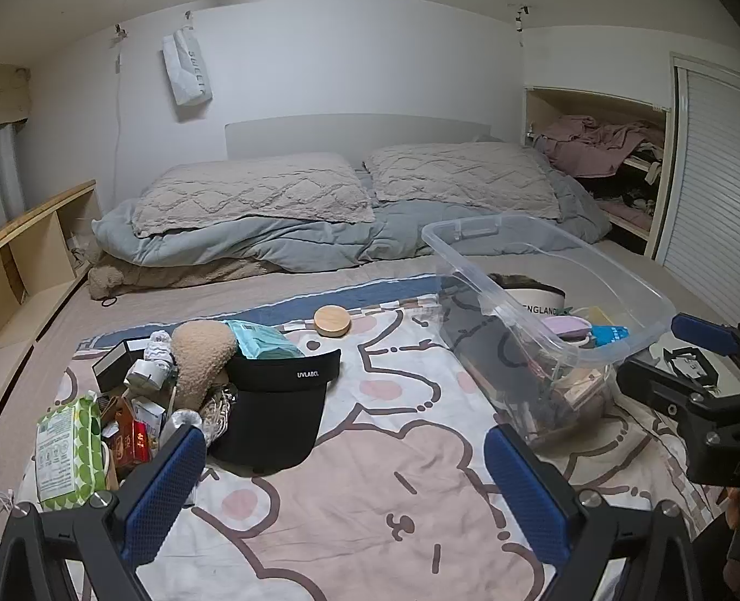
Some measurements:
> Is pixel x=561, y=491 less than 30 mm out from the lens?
No.
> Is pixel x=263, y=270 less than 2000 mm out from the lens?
Yes.
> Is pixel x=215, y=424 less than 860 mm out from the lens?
Yes.
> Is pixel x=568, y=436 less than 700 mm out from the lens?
Yes.
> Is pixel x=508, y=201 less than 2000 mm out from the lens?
Yes.
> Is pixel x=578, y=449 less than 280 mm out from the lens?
No.
